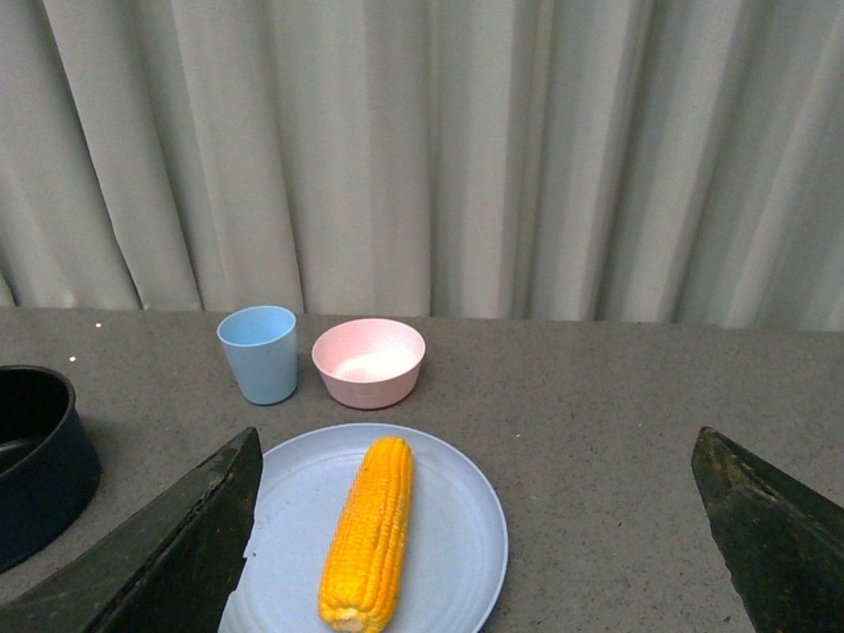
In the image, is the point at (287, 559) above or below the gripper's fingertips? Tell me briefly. The point at (287, 559) appears below the gripper's fingertips in the image.
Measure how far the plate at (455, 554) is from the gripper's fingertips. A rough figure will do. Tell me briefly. Distance from the claw tips to the plate at (455, 554) is estimated at 32 cm.
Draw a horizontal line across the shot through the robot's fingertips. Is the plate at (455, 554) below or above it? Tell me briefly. In the shot, the plate at (455, 554) is below the robot's fingertips.
